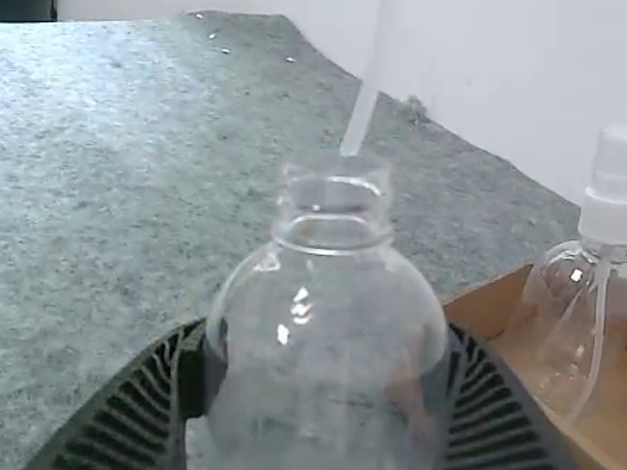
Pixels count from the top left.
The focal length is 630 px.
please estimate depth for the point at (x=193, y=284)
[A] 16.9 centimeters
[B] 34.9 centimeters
[B] 34.9 centimeters
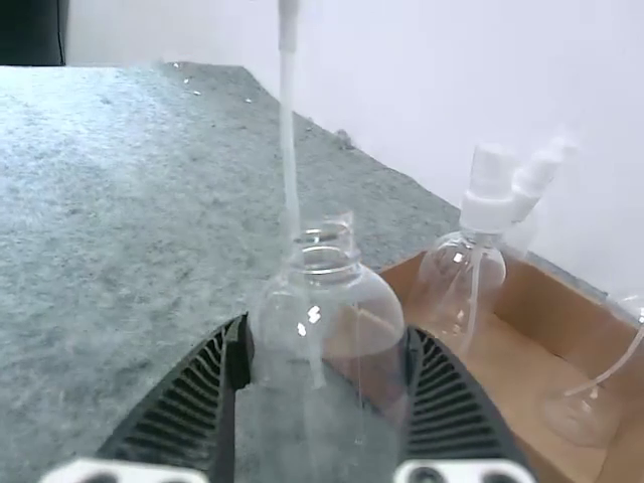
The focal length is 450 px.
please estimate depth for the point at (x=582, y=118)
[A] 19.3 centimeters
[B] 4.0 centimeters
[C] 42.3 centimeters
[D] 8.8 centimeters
[C] 42.3 centimeters
